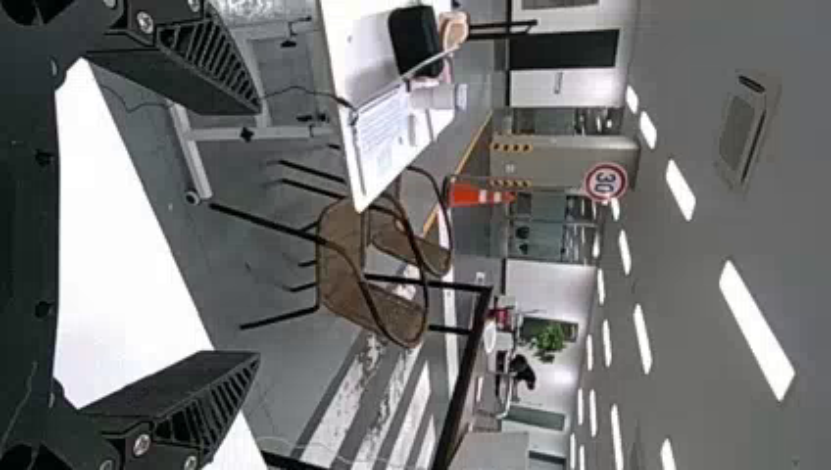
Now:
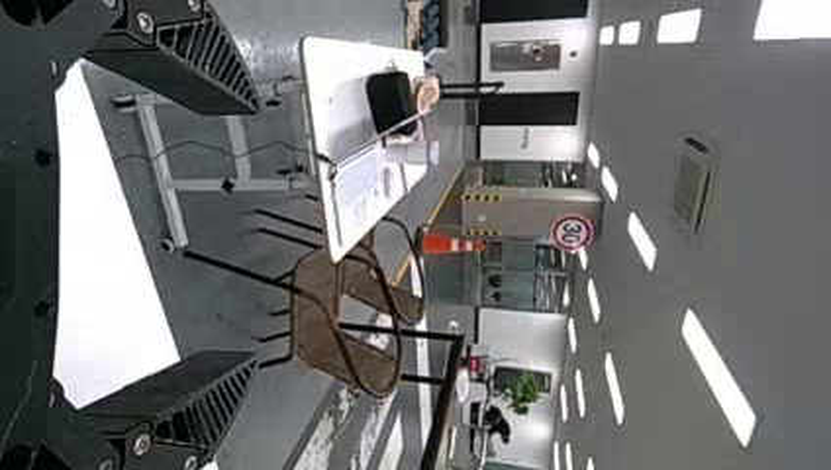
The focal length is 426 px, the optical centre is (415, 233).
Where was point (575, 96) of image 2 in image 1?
[614, 35]
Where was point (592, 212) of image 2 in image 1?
[628, 160]
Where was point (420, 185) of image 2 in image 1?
[447, 132]
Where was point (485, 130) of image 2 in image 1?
[515, 75]
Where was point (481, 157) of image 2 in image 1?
[510, 104]
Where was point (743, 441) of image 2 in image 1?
[778, 395]
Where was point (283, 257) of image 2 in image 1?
[307, 208]
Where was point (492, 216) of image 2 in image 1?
[522, 166]
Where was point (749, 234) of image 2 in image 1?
[805, 181]
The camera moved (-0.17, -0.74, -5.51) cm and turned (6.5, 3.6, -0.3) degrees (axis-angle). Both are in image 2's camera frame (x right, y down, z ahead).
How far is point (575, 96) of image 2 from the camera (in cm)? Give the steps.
Same point in image 1: (614, 35)
Lens distortion: small
Corrected for the turn = (614, 35) rotated by (-6.5, -3.6, 0.3) degrees = (575, 96)
Disparity in x = 575 - 575 = 0 px, too small to triangulate
Depth ≈ 931.2 cm
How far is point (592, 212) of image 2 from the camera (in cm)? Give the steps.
Same point in image 1: (628, 160)
Lens distortion: small
Corrected for the turn = (628, 160) rotated by (-6.5, -3.6, 0.3) degrees = (593, 211)
Disparity in x = 593 - 592 = 1 px, too small to triangulate
Depth ≈ 803.7 cm
